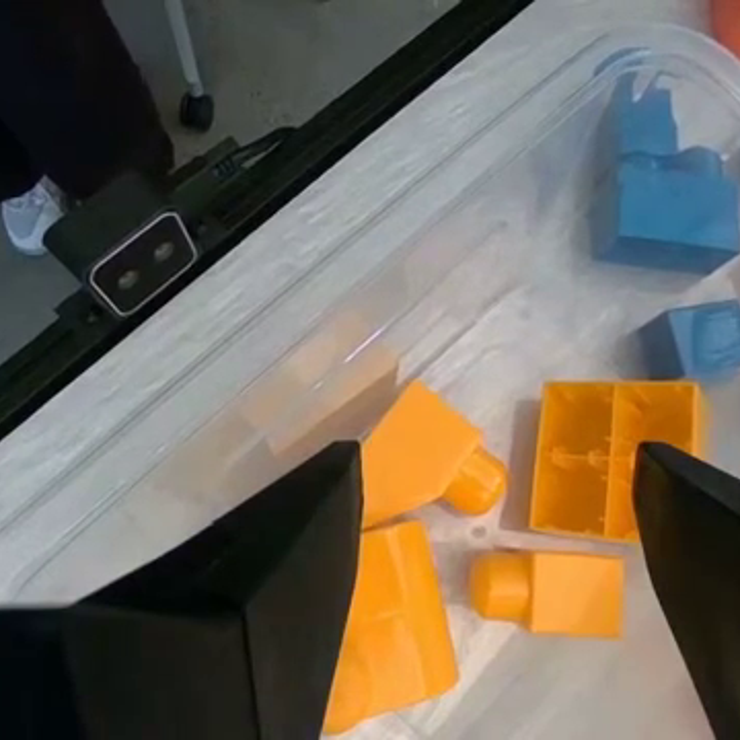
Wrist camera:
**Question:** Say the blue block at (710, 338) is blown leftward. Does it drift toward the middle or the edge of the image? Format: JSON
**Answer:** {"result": "the middle"}

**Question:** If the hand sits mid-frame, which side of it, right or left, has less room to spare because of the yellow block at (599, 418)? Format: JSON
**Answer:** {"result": "right"}

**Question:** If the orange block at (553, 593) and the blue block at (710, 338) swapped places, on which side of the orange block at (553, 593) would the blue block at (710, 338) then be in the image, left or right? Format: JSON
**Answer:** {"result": "left"}

